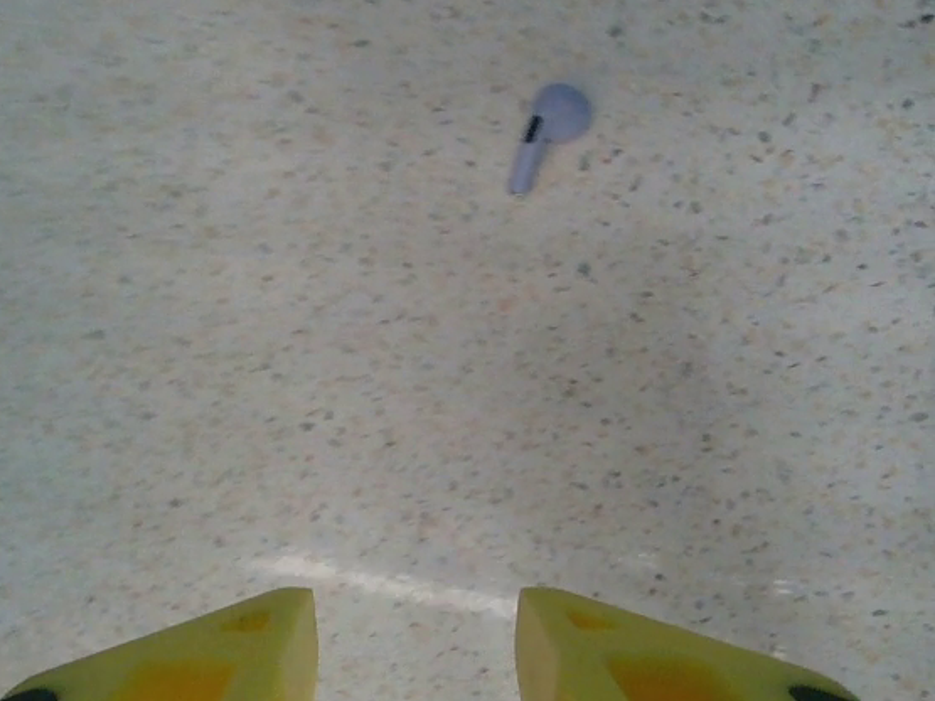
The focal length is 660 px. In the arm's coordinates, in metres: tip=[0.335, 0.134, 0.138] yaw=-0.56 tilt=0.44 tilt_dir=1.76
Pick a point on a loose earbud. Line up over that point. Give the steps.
Loose earbud: at (546, 128)
Where the gripper would land: (533, 427)
Gap right in the image ≈ 0.004 m
Gap up in the image ≈ 0.090 m
Image right, in the arm's axes = (cos(yaw), sin(yaw)) = (cos(-0.56), sin(-0.56)) = (0.847, -0.531)
Image up, in the arm's axes = (-sin(yaw), cos(yaw)) = (0.531, 0.847)
Move = gap right * image right + gap up * image up = 0.004 * (0.847, -0.531) + 0.090 * (0.531, 0.847) = (0.051, 0.074) m
Target = tip + move = (0.335, 0.134) + (0.051, 0.074) = (0.386, 0.208) m
Distance to move = sqrt(0.051^2 + 0.074^2) = 0.090 m
Already lined up (within 0.02 m)? 0.090 >= 0.02, so no
